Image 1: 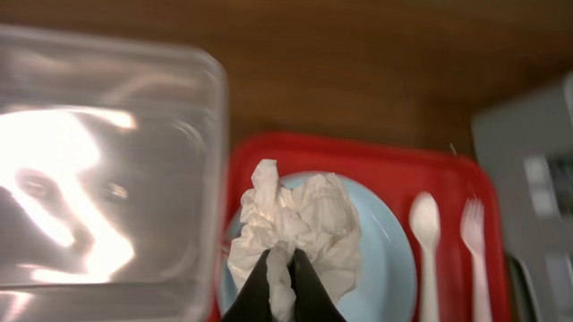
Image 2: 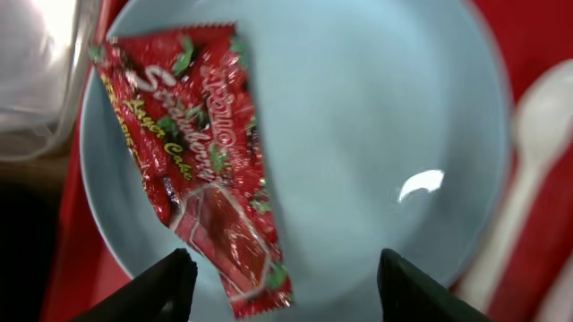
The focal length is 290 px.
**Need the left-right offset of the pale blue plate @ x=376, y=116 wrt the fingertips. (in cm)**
4.4 centimeters to the right.

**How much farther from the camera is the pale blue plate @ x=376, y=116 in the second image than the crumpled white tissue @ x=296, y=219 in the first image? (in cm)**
3.5 centimeters.

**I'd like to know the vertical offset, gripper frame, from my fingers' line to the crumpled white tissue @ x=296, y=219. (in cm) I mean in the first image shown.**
0.6 centimeters up.

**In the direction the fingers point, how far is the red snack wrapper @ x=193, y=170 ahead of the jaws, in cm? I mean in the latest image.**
About 3.8 centimeters.

